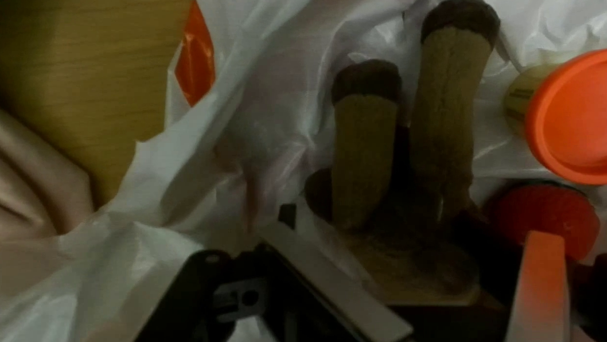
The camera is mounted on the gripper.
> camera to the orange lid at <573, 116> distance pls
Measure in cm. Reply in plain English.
From the lens, the orange lid at <573, 116> is about 14.5 cm away.
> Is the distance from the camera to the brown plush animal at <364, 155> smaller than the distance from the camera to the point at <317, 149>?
yes
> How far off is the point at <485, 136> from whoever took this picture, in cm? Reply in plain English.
The depth of the point at <485, 136> is 17.6 cm.
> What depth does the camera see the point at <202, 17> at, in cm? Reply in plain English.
The camera is separated from the point at <202, 17> by 15.1 cm.
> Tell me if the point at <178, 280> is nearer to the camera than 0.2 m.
yes
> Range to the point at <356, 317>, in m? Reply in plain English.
In camera coordinates, the point at <356, 317> has a depth of 0.077 m.
